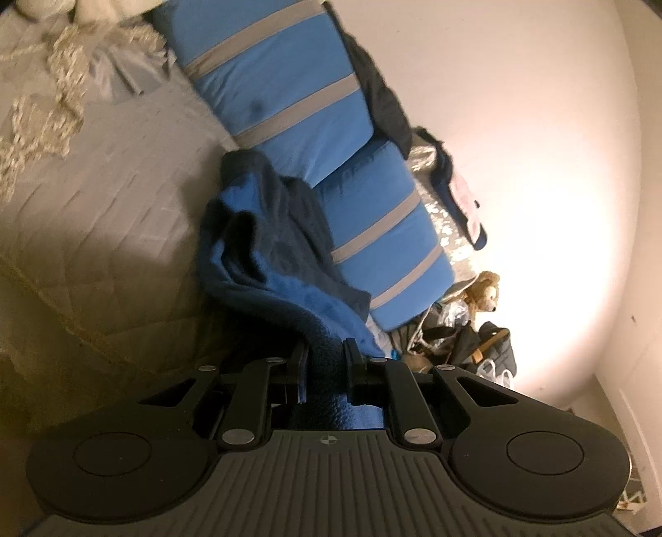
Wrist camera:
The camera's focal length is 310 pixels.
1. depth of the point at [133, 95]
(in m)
Around 0.288 metres
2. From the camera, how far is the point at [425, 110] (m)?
Around 0.909 metres
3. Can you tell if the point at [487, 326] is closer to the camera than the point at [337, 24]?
No
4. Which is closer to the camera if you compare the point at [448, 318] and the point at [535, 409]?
The point at [535, 409]
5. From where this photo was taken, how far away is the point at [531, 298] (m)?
Around 1.535 metres
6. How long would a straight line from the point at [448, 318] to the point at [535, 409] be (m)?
Around 1.052 metres
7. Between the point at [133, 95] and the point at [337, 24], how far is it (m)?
Around 0.465 metres
